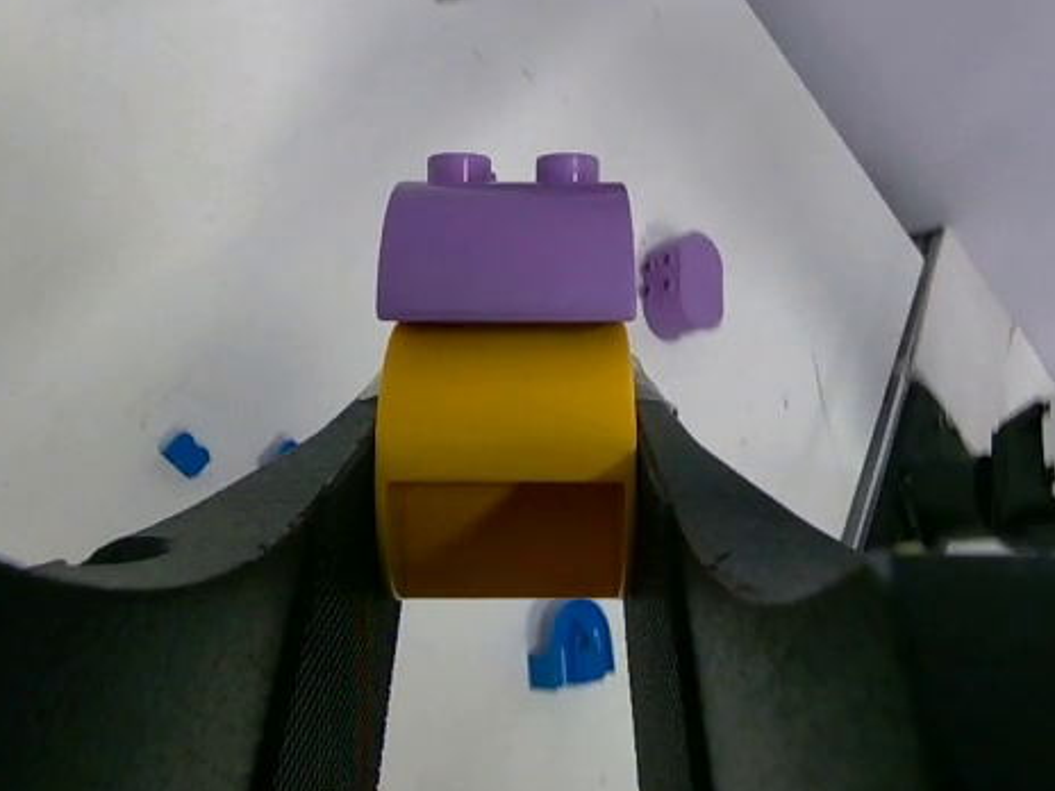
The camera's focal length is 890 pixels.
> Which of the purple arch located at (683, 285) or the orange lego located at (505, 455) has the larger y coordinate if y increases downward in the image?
the orange lego
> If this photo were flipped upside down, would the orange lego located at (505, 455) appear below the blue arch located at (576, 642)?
yes
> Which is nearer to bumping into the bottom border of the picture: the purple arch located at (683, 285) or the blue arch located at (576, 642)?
the blue arch
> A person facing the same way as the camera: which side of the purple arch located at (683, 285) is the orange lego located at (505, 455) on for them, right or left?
left
